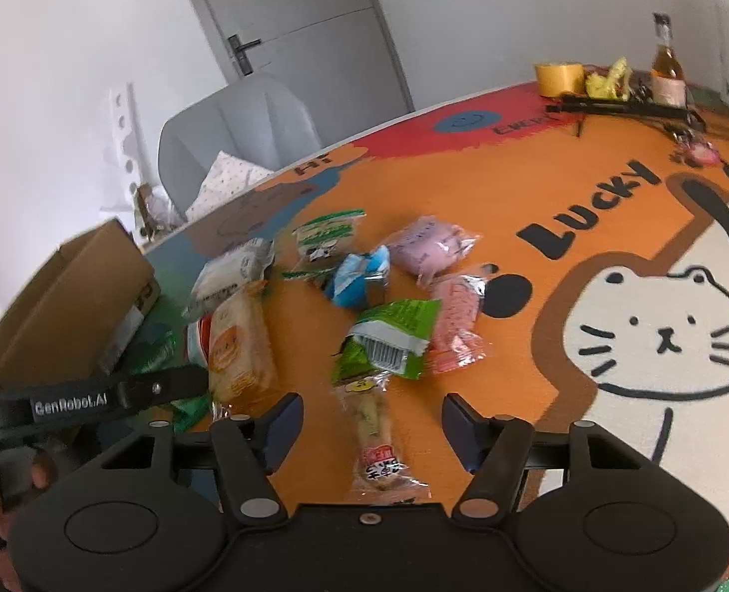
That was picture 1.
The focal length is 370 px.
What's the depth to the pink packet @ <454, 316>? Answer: around 17.7 cm
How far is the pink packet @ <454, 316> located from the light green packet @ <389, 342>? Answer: around 3.4 cm
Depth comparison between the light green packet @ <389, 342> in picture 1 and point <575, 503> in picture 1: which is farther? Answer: the light green packet @ <389, 342> in picture 1
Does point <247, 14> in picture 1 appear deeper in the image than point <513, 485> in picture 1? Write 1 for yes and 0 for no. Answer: 1
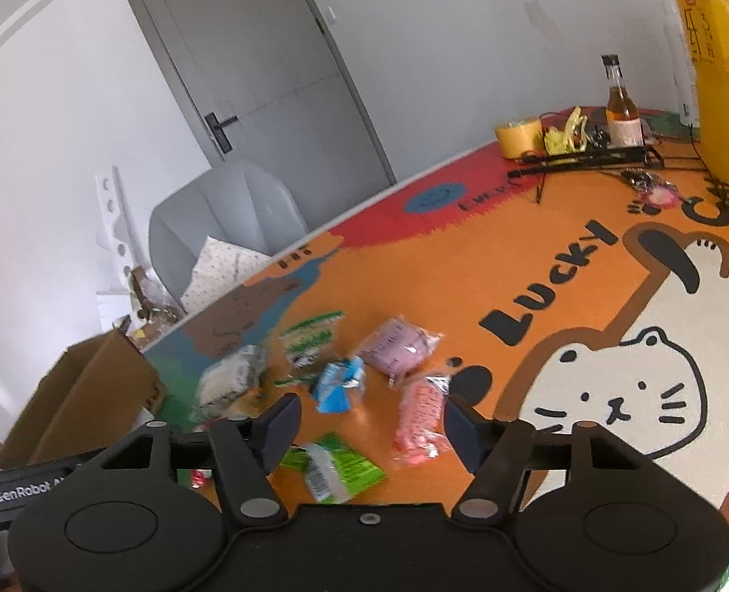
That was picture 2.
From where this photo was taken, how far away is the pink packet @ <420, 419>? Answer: around 20.1 cm
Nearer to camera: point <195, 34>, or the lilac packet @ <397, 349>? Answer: the lilac packet @ <397, 349>
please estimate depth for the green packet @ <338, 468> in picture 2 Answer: around 19.4 cm
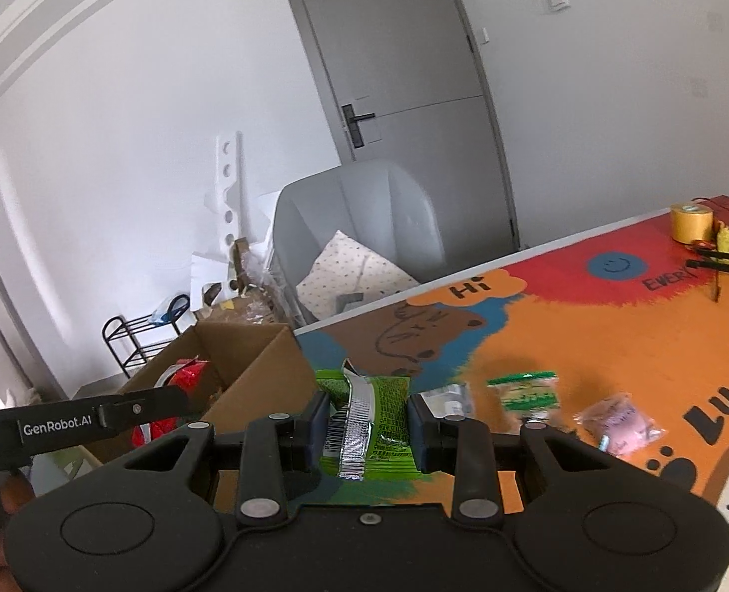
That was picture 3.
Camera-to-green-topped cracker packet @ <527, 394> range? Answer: around 27.0 cm
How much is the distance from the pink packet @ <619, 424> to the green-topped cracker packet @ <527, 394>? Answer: around 8.1 cm
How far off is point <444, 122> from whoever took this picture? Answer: around 175.0 cm
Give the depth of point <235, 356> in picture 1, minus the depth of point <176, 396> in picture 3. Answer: 3.4 cm
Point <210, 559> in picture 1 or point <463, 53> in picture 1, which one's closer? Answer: point <210, 559> in picture 1
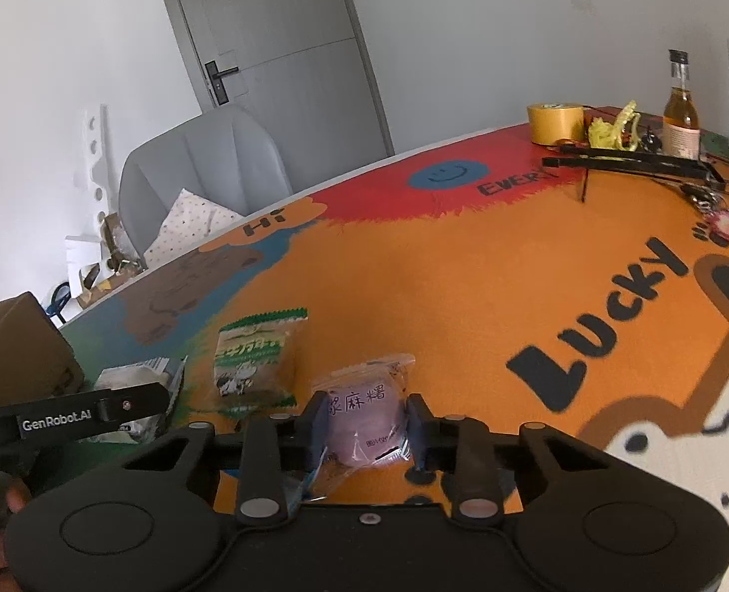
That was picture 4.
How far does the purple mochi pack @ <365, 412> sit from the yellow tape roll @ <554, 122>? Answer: around 43.8 cm
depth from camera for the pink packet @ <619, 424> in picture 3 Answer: around 20.9 cm
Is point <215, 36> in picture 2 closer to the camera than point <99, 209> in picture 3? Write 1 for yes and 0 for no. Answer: 1
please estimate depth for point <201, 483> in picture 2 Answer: around 24.0 cm
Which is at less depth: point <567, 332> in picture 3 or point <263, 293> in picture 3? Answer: point <567, 332> in picture 3
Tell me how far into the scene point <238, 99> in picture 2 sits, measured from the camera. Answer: around 162.5 cm
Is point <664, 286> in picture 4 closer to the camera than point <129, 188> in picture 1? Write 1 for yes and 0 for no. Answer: 1
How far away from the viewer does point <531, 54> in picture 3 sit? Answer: around 119.0 cm
